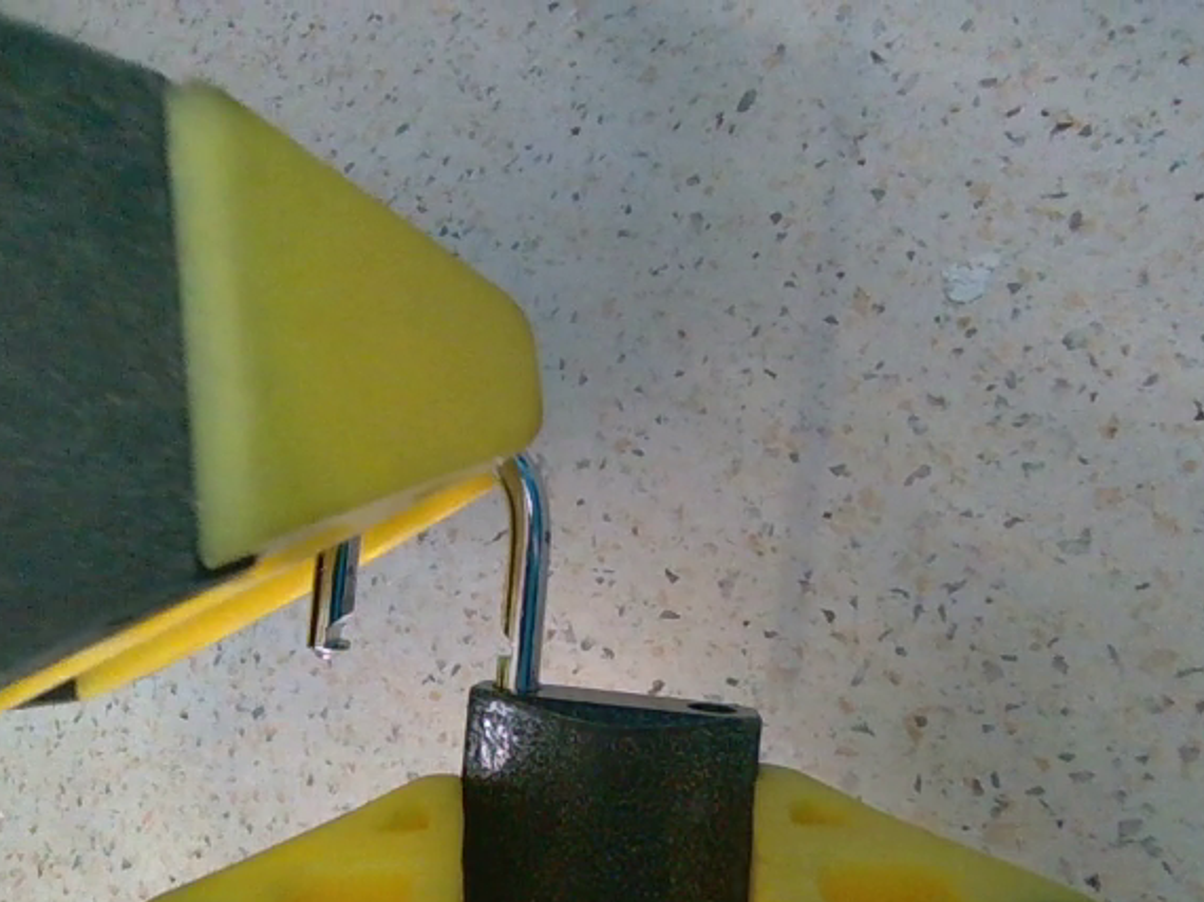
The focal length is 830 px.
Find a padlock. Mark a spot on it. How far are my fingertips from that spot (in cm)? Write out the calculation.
Where the fingertips would meet: at (608, 822), depth ~ 9.3 cm
Padlock: at (605, 801), depth ~ 8.4 cm
Ahead = object depth - fingertip depth = 8.4 - 9.3 = -0.9 cm
Right of the fingertips ~ 0.0 cm
Down from the fingertips ~ -0.5 cm
Total distance = sqrt(ahead**2 + right**2 + down**2) = sqrt((-0.9)**2 + 0.0**2 + (-0.5)**2) = 1.0 cm
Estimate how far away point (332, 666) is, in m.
0.193
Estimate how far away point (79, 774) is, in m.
0.223
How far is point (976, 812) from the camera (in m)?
0.132
